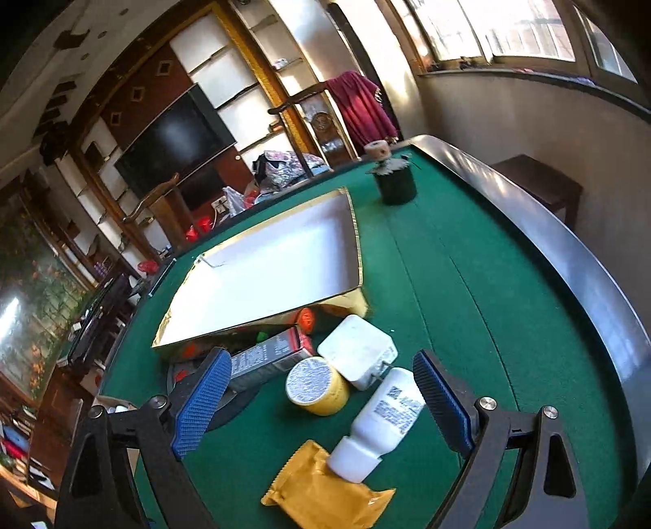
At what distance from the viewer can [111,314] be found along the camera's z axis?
1.35 metres

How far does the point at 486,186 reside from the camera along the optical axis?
0.27m

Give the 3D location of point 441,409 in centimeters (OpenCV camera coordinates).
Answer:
(4.4, 4.7, 7.5)

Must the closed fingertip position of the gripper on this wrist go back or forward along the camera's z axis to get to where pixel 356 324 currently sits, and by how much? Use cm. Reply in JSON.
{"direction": "forward", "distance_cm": 7.2}

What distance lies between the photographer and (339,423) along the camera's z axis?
172 millimetres

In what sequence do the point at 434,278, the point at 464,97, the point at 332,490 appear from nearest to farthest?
the point at 332,490, the point at 434,278, the point at 464,97

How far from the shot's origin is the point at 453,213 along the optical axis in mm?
277

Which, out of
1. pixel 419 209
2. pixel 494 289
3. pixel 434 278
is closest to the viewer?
pixel 494 289

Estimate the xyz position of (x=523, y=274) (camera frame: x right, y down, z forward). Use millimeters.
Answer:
(188, -6, 175)

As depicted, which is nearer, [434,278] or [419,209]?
[434,278]

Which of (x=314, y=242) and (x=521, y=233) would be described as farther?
(x=314, y=242)

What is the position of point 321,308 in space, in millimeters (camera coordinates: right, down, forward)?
(0, 25, 228)

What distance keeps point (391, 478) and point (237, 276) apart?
1.197ft

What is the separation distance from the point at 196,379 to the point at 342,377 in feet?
0.40

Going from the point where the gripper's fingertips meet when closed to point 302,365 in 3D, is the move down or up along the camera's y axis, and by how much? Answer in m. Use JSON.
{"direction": "down", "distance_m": 0.029}

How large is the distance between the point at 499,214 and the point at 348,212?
21.8 centimetres

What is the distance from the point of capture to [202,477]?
0.564 ft

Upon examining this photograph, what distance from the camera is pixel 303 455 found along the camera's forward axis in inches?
5.86

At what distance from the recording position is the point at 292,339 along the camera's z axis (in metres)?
0.22

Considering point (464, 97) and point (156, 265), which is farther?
point (156, 265)

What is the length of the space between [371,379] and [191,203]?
100.60 inches

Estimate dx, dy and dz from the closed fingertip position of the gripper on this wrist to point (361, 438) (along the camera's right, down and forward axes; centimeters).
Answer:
(2.3, 5.8, 0.0)

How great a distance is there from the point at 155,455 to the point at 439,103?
1890 mm

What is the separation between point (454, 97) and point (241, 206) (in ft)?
5.61

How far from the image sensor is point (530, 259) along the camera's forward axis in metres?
0.18

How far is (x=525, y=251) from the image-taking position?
18.8 centimetres

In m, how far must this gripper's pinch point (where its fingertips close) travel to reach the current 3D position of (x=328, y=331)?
0.12
